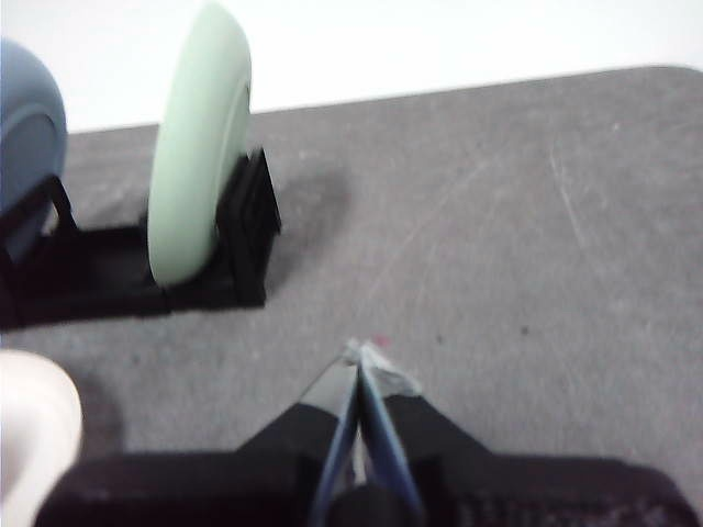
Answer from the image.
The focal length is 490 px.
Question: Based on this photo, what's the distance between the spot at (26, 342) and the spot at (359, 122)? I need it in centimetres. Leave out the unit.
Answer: 46

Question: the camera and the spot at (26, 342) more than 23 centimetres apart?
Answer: Yes.

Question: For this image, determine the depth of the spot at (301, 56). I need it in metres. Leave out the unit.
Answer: 0.71

